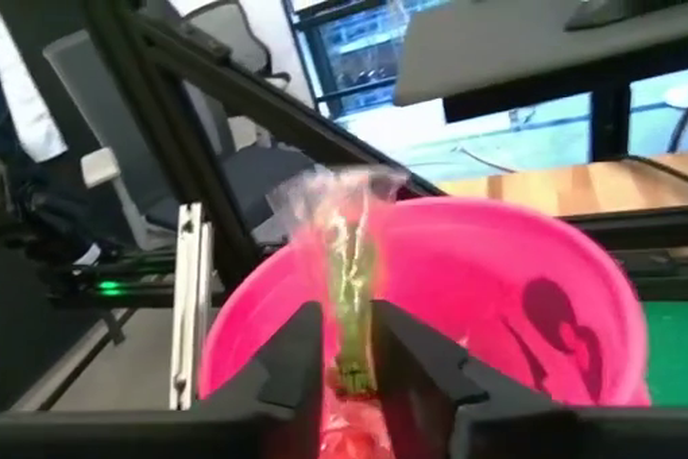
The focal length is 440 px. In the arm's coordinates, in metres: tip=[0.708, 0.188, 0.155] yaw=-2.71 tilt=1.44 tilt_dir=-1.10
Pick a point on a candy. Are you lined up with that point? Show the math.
Candy: pixel (344, 277)
Where the gripper would land, going straight down: (354, 318)
Error right in the picture: about 0.001 m
Error up in the picture: about 0.006 m
Picture right, in the arm's axes = (cos(yaw), sin(yaw)) = (cos(-2.71), sin(-2.71)) = (-0.908, -0.418)
Picture up, in the arm's axes = (-sin(yaw), cos(yaw)) = (0.418, -0.908)
Move = error right * picture right + error up * picture up = 0.001 * (-0.908, -0.418) + 0.006 * (0.418, -0.908) = (0.002, -0.006) m
Target = tip + move = (0.708, 0.188) + (0.002, -0.006) = (0.710, 0.182) m
Distance to move = sqrt(0.002^2 + (-0.006)^2) = 0.006 m
Lined up (within 0.02 m)? 0.006 < 0.02, so yes
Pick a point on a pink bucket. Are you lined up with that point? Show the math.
Pink bucket: pixel (506, 311)
Where the gripper would land, going straight down: (354, 318)
Error right in the picture: about 0.058 m
Error up in the picture: about 0.075 m
Picture right, in the arm's axes = (cos(yaw), sin(yaw)) = (cos(-2.71), sin(-2.71)) = (-0.908, -0.418)
Picture up, in the arm's axes = (-sin(yaw), cos(yaw)) = (0.418, -0.908)
Move = error right * picture right + error up * picture up = 0.058 * (-0.908, -0.418) + 0.075 * (0.418, -0.908) = (-0.021, -0.092) m
Target = tip + move = (0.708, 0.188) + (-0.021, -0.092) = (0.687, 0.096) m
Distance to move = sqrt((-0.021)^2 + (-0.092)^2) = 0.094 m
Lined up (within 0.02 m)? 0.094 >= 0.02, so no
